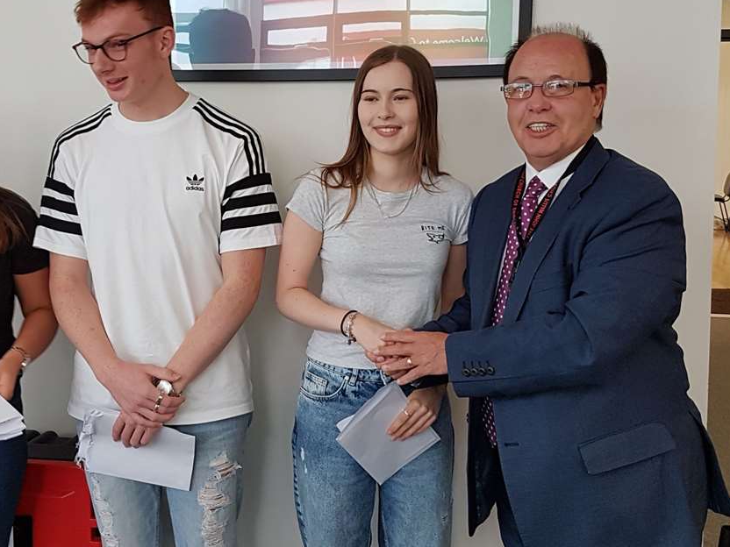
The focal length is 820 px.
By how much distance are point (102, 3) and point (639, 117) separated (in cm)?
139

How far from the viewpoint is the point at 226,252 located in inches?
73.4

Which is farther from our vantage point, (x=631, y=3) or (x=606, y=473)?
(x=631, y=3)

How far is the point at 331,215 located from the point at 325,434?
0.49m

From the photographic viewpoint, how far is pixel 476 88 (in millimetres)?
2233

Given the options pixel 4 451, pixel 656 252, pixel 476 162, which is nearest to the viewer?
pixel 656 252

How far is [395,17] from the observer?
2.21 metres

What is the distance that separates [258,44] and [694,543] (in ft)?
5.17

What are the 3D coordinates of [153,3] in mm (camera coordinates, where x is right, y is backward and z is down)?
(-471, -1762, -604)

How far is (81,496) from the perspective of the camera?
2121mm

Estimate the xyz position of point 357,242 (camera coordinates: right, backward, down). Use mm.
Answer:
(-19, -1856, -72)

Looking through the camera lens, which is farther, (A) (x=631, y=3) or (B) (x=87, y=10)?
(A) (x=631, y=3)

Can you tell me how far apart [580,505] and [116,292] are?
107 cm

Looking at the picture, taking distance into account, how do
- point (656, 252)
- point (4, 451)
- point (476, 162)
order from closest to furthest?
point (656, 252), point (4, 451), point (476, 162)

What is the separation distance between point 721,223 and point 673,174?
1156 centimetres

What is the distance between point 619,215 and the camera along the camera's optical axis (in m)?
1.59

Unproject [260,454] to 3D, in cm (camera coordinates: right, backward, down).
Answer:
(-31, -243, 52)

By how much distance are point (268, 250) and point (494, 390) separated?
0.89 meters

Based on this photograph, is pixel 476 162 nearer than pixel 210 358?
No

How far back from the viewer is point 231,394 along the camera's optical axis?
192 centimetres

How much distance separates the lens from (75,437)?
2.33 metres

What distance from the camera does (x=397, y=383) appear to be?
5.99ft

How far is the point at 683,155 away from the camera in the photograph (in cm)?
222
